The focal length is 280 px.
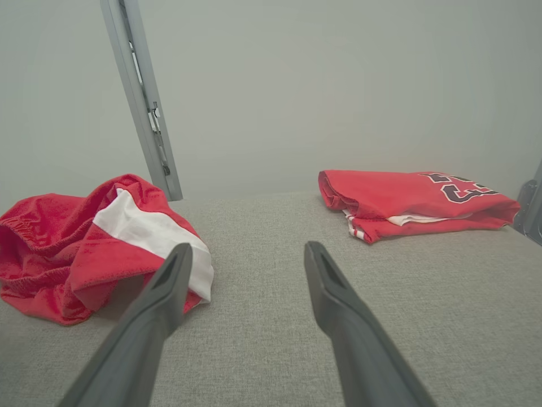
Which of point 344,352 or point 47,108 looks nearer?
point 344,352

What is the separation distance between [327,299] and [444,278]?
23.9 centimetres

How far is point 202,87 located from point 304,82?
0.762ft

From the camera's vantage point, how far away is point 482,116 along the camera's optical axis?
70.6cm

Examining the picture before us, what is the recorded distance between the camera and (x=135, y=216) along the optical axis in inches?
8.29

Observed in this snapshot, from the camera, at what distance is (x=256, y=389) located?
0.564 ft

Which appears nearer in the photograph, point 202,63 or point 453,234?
point 453,234

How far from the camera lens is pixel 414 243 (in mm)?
317

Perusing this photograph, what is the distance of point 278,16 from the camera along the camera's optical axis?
1.981 feet

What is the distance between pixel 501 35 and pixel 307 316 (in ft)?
2.49

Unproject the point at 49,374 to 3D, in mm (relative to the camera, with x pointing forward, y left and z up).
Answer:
(179, 165, -127)

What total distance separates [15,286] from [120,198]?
0.15m

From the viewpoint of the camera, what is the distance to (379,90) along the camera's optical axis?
673mm

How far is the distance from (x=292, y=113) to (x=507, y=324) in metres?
0.57

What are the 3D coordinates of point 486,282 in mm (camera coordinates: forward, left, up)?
(260, -195, -72)

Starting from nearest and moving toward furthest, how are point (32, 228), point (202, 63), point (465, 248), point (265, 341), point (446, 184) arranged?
1. point (265, 341)
2. point (32, 228)
3. point (465, 248)
4. point (446, 184)
5. point (202, 63)

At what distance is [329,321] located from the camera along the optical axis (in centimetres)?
7.9

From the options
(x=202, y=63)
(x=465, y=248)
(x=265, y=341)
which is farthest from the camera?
(x=202, y=63)

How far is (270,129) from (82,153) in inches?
19.17

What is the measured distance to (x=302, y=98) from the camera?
672 millimetres

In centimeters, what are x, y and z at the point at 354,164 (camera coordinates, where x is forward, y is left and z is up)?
(74.4, -21.1, 9.8)

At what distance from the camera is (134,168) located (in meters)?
0.71
